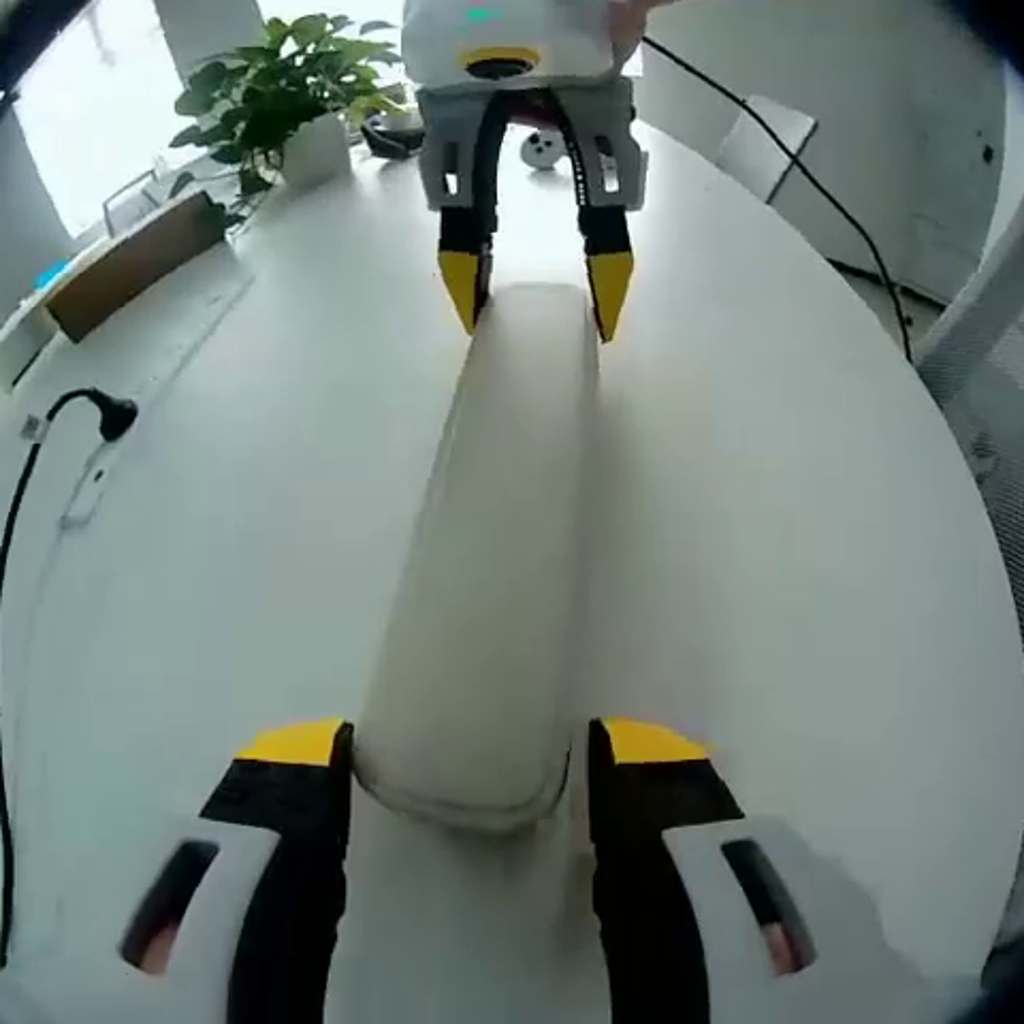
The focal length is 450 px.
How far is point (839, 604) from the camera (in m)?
0.142
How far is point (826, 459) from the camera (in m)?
0.180
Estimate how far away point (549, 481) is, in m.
0.134
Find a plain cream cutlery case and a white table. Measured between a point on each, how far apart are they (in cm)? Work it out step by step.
Plain cream cutlery case: at (493, 577), depth ≈ 11.9 cm
White table: at (227, 555), depth ≈ 18.6 cm
Difference across the image ≈ 12.4 cm
Depth difference = 18.6 − 11.9 = 6.7 cm
Straight-line distance = √(difference across the image² + depth difference²) = √(12.4² + 6.7²) = 14.1 cm
